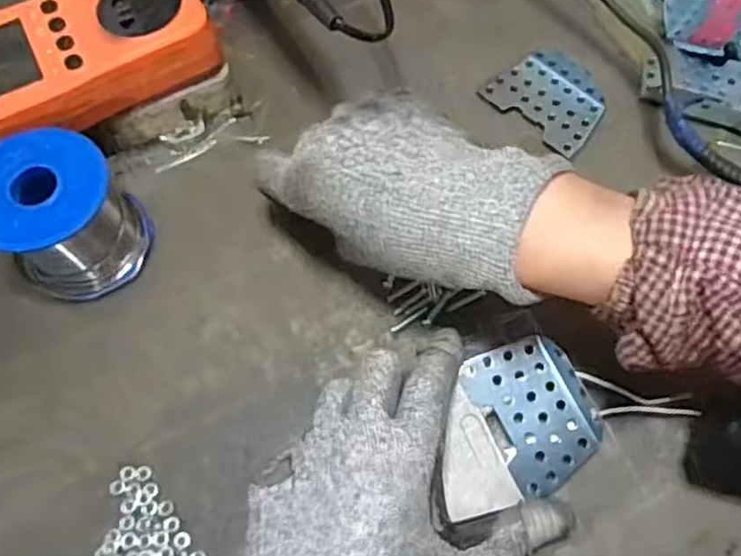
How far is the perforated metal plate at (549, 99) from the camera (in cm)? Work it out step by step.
Edge pixels: (490, 79), (583, 149)
Real span ≈ 7.1 cm
Apparent span = √((583 − 490)² + (149 − 79)²) = 116 px
Focal length ≈ 700 px
Depth = focal length × real span ÷ apparent span = 700 × 7.1 ÷ 116 = 42.8 cm
